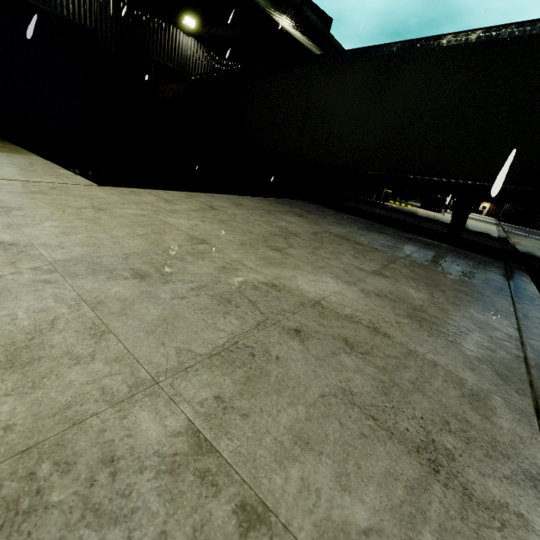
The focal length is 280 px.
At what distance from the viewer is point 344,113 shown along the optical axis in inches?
278

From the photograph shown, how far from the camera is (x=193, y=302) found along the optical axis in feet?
5.34

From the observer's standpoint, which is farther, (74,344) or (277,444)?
(74,344)

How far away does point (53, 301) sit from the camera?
135cm

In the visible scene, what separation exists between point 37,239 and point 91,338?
4.20 ft

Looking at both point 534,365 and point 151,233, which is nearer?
point 534,365

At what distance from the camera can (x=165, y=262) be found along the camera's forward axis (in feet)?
6.74

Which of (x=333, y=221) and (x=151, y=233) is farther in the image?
(x=333, y=221)

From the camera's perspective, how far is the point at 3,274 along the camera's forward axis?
4.82 ft

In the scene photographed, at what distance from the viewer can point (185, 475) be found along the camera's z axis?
0.77 metres

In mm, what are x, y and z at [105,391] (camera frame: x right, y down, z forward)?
(-576, 426, 960)

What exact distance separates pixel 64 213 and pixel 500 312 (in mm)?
4236

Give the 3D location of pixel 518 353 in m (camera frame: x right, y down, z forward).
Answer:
(1.73, 0.58, 1.92)

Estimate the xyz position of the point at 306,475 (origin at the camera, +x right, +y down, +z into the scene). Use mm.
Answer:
(112, 632, 843)

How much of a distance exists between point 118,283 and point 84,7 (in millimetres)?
12851

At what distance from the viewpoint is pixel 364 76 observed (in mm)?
6636

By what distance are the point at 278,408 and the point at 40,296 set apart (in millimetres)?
1282

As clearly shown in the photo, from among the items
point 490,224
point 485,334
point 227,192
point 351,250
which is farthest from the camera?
point 490,224

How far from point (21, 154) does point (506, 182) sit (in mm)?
9143

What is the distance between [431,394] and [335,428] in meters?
0.61

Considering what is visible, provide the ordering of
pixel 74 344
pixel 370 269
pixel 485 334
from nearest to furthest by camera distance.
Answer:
pixel 74 344, pixel 485 334, pixel 370 269

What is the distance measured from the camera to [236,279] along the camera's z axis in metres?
2.04

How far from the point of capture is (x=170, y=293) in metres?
1.66
